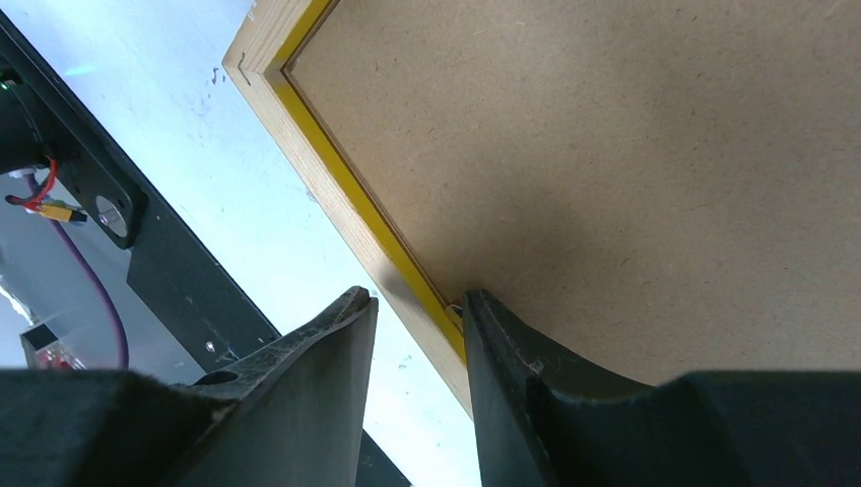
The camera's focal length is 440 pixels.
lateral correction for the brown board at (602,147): right
